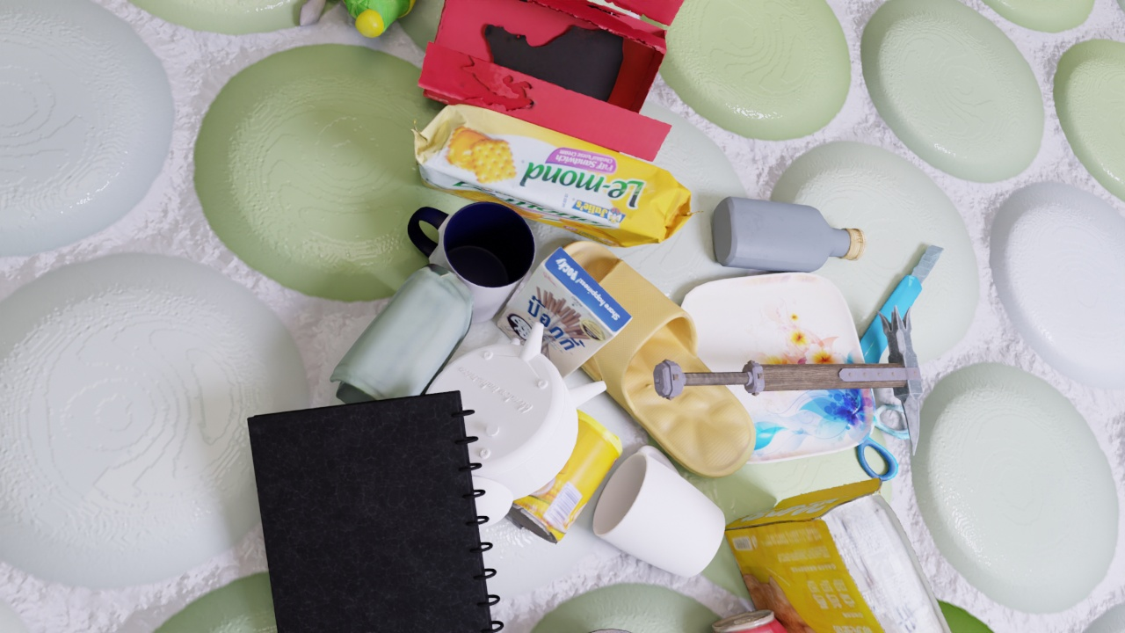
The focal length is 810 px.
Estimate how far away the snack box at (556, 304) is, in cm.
68.8
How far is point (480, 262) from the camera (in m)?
0.672
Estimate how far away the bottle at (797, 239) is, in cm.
84.5
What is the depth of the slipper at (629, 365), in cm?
73.6
